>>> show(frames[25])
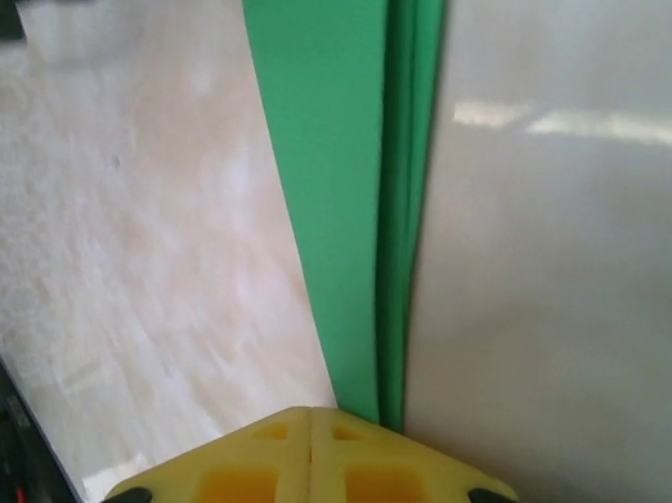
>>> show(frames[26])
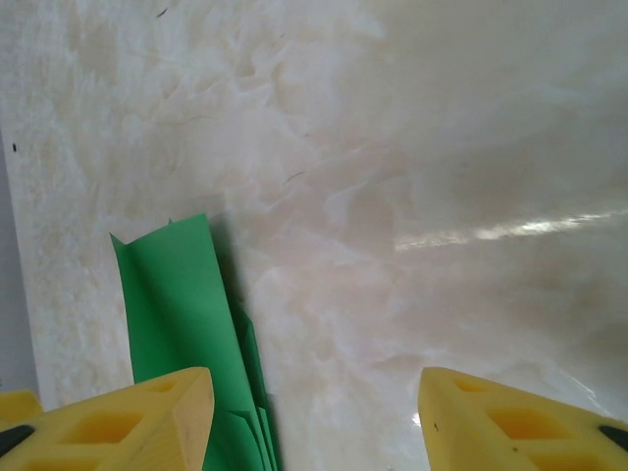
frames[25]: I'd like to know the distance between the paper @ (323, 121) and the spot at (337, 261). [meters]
0.023 meters
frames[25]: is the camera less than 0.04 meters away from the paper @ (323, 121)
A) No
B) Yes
A)
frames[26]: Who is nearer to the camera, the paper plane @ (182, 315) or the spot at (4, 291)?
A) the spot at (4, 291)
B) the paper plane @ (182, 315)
B)
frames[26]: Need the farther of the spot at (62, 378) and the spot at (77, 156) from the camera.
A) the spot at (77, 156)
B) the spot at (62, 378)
B)
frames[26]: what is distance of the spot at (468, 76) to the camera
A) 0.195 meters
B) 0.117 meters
B)
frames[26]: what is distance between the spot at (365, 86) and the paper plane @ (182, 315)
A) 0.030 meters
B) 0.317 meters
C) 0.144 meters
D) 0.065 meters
C)
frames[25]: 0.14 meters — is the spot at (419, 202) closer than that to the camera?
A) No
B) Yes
B)
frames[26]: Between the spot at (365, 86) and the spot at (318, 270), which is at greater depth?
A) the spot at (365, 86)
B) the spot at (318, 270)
B)
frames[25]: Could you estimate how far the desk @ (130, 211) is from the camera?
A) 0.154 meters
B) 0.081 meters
A)
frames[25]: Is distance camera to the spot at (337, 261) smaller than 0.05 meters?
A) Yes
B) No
B)
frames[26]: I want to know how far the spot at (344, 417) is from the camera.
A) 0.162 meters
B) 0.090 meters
A)
